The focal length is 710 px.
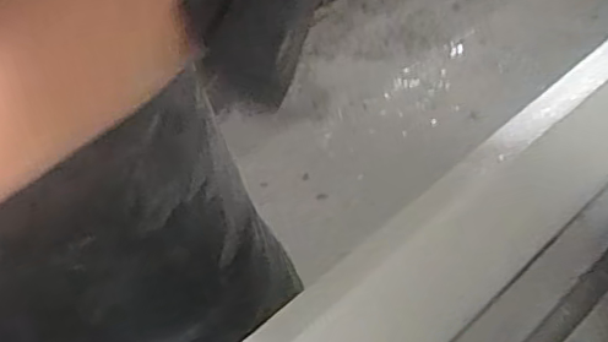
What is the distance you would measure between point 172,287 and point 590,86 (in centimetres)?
36.4

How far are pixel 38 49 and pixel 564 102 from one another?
0.36m

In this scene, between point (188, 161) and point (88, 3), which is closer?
point (88, 3)

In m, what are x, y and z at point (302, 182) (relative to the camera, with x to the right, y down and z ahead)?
(-0.002, 0.022, 1.390)

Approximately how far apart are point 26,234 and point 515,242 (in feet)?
1.11

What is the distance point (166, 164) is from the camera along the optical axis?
1.698 ft

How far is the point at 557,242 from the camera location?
0.52 metres

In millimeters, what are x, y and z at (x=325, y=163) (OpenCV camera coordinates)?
(45, -14, 1419)

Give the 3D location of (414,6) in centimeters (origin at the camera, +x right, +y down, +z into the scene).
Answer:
(26.4, -38.5, 168.7)

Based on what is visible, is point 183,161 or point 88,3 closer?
point 88,3

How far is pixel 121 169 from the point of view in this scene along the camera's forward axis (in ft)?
1.56

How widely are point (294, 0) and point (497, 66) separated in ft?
4.43

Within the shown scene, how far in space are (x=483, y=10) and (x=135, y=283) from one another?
137.2 centimetres

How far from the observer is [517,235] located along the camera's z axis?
0.52 metres

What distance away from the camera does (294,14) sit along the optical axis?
27.1 centimetres

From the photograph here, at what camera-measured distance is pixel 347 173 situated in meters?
1.40

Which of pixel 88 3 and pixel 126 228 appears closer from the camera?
pixel 88 3

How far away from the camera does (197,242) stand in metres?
0.59

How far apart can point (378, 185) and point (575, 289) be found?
89.2 centimetres

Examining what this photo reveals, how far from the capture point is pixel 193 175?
1.819 ft

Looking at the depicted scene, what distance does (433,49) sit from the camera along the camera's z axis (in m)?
1.60
